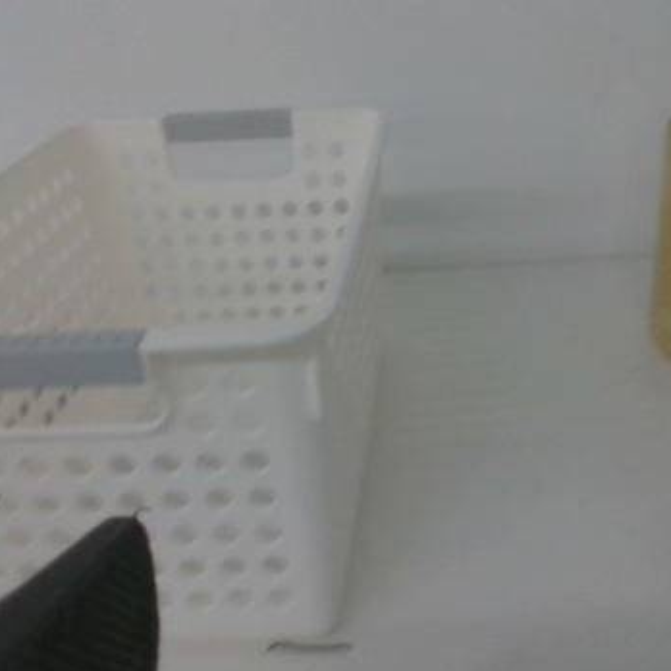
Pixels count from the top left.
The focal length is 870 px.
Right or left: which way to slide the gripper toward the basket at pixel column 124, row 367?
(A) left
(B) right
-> A
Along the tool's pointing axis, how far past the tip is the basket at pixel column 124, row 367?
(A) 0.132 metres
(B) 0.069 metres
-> A
